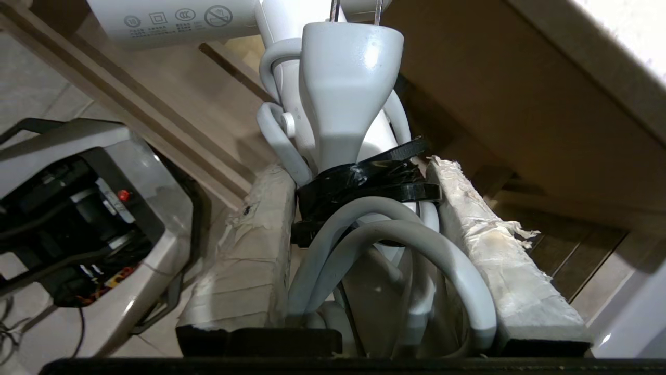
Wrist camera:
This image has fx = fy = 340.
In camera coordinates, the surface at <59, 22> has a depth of sixty-eight centimetres.
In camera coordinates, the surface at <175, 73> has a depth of seventy-three centimetres.
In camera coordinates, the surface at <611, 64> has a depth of twenty-four centimetres.
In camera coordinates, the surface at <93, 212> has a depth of seventy-seven centimetres.
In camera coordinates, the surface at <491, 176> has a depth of sixty-eight centimetres.
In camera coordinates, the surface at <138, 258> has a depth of seventy-nine centimetres.
